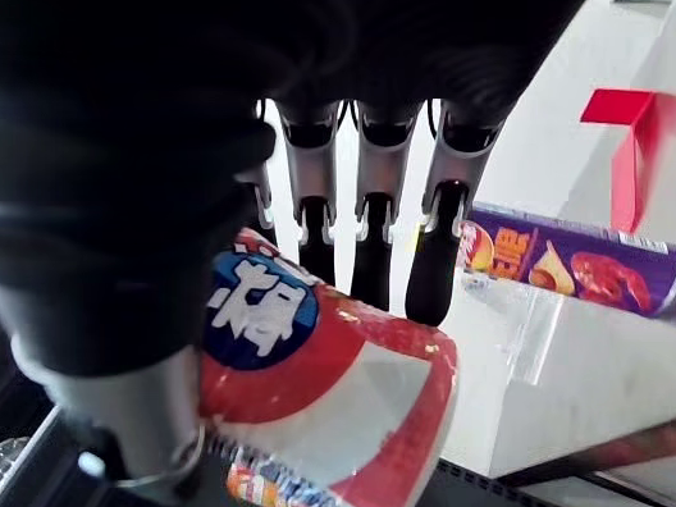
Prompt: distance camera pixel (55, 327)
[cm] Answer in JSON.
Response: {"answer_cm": 5.5}

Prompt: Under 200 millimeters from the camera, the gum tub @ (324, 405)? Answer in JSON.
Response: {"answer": true}

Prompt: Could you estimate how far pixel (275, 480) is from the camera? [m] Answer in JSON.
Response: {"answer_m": 0.081}

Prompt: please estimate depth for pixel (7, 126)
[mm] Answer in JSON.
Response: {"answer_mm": 42}

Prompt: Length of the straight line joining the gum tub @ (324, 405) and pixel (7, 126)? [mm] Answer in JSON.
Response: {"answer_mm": 71}

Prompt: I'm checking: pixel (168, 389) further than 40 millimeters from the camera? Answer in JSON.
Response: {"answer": true}

